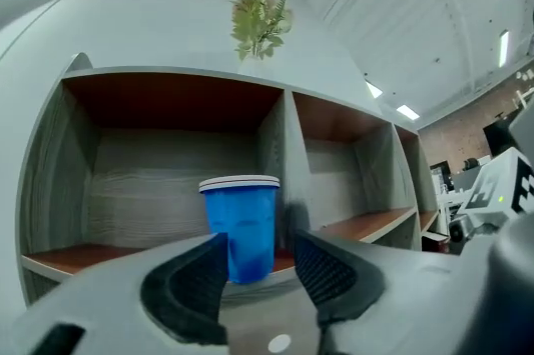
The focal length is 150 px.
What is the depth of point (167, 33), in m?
0.342
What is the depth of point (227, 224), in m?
0.113
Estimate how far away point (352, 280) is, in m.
0.041
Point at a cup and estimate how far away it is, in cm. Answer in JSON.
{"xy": [239, 227], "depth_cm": 10.9}
